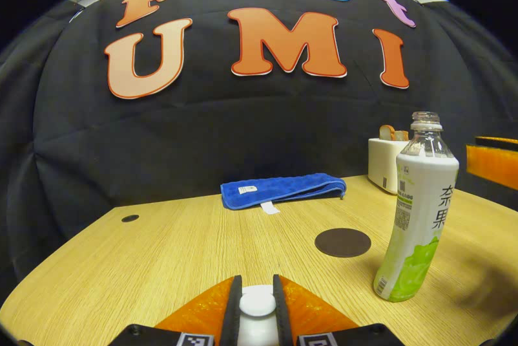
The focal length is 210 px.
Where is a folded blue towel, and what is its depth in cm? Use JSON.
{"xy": [284, 189], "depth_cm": 57.3}
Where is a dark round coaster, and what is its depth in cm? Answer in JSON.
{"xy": [342, 242], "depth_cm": 32.1}
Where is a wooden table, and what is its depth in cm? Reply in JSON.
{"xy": [151, 260], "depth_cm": 31.2}
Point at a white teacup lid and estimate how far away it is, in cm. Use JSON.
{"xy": [258, 338], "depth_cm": 8.4}
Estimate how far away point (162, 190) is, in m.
0.61
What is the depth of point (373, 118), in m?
0.55
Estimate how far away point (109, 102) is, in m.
0.45
